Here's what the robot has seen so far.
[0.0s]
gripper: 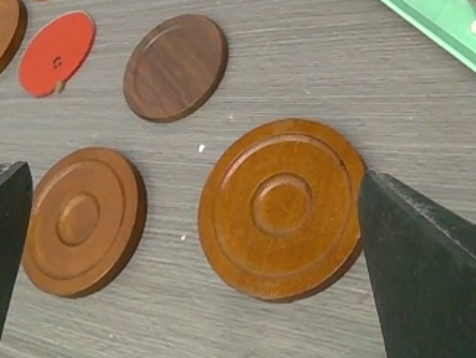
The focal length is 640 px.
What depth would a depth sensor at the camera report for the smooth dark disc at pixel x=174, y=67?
46.5 cm

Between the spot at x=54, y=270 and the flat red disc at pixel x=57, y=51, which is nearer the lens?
The spot at x=54, y=270

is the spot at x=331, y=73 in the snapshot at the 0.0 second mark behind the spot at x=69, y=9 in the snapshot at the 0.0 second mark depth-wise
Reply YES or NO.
NO

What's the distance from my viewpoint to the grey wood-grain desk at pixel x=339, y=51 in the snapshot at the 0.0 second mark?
40.7 cm

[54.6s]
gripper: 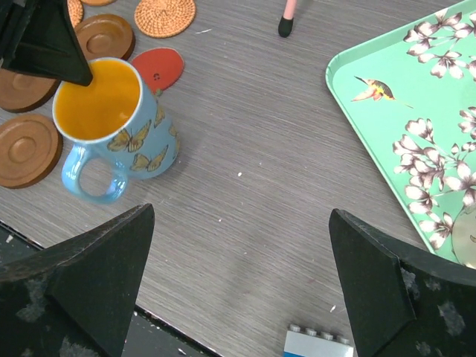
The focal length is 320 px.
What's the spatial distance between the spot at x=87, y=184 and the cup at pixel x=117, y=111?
13.0 cm

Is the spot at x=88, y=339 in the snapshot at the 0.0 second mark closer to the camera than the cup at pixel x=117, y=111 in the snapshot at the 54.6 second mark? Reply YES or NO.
NO

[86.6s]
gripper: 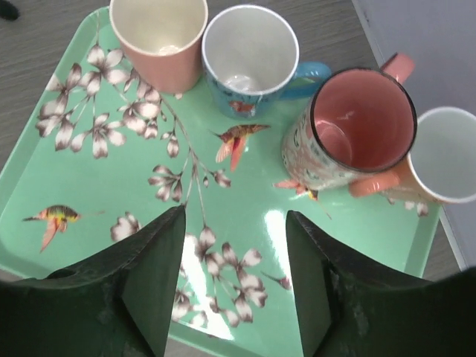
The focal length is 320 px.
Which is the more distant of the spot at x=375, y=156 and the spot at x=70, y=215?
The spot at x=70, y=215

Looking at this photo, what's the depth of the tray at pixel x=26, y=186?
34.0 cm

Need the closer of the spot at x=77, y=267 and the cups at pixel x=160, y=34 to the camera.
The spot at x=77, y=267

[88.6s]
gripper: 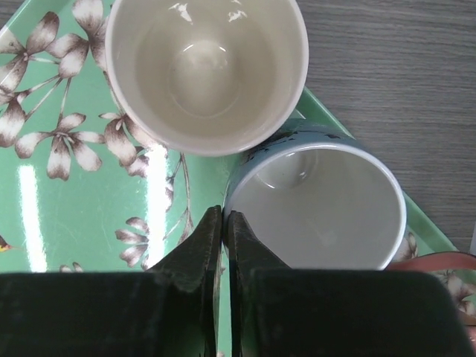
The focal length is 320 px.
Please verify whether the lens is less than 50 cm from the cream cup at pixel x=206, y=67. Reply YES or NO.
YES

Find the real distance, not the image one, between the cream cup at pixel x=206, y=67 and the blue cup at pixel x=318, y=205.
11.9 cm

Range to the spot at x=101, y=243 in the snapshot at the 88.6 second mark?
24.3 cm

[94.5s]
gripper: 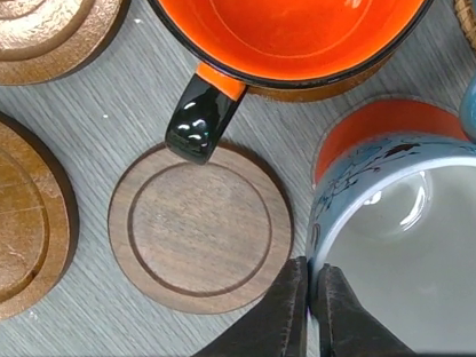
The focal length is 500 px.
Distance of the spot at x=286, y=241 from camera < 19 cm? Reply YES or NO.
NO

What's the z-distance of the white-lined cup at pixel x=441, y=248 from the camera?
19.4 cm

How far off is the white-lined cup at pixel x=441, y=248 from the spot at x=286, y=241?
7.7 cm

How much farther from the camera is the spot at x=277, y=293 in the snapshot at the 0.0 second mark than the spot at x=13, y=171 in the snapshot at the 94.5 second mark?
11.7 cm

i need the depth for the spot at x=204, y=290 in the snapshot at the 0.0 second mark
39.4 cm

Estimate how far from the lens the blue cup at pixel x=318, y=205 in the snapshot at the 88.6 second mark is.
19.2 cm

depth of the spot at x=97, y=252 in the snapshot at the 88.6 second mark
24.4 cm

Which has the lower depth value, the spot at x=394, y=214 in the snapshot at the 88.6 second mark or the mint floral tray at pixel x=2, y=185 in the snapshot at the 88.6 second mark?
The spot at x=394, y=214 in the snapshot at the 88.6 second mark

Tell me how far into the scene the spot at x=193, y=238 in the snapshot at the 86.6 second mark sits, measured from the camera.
34.1 cm

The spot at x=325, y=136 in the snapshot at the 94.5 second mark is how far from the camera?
23.5 cm

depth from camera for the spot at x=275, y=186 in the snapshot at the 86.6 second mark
35.5 cm

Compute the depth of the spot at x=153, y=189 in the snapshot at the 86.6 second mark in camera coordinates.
34.7 cm

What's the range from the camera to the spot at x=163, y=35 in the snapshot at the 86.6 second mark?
34.9 cm

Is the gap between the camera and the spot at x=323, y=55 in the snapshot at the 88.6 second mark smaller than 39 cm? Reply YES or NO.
YES

